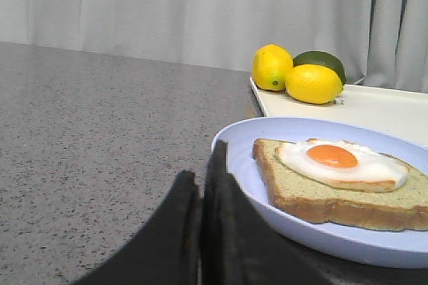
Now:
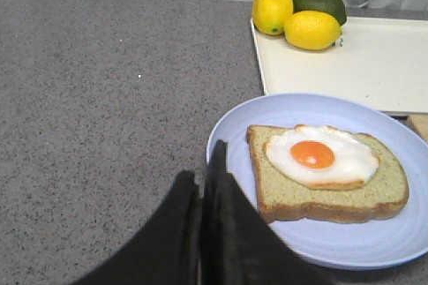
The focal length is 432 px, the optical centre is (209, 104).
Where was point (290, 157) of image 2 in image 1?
[307, 158]
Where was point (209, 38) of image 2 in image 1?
[208, 89]
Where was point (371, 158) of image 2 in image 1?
[398, 166]
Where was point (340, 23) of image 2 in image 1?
[341, 79]
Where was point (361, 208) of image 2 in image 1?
[396, 208]
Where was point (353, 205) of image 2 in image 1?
[386, 205]
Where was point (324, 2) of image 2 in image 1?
[323, 60]
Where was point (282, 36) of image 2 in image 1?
[283, 91]
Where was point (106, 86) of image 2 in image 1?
[97, 110]
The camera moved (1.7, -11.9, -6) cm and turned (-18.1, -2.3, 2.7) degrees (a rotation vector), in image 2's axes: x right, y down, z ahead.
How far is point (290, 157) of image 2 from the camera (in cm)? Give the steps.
Match in image 1: (307, 158)
Lens distortion: small
With the camera's turn undone = (307, 158) rotated by (18.1, 2.3, -2.7) degrees = (326, 15)
Parallax in y = 15 - 157 = -142 px
Pixels from centre = 15 - 104 = -89 px
Depth = (focal length · move down - pixels from centre · move ahead) / parallax = (432 · (-11.9) - (-89) · (-6)) / (-142) = (-5140.8 - 534) / (-142) = -5674.8 / (-142) = 40.0 cm
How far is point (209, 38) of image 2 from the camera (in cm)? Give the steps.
Match in image 1: (208, 89)
Lens distortion: small
With the camera's turn undone = (208, 89) rotated by (18.1, 2.3, -2.7) degrees = (222, -54)
Parallax in y = -54 - 38 = -92 px
Pixels from centre = -54 - 104 = -158 px
Depth = (focal length · move down - pixels from centre · move ahead) / parallax = (432 · (-11.9) - (-158) · (-6)) / (-92) = (-5140.8 - 948) / (-92) = -6088.8 / (-92) = 66.2 cm
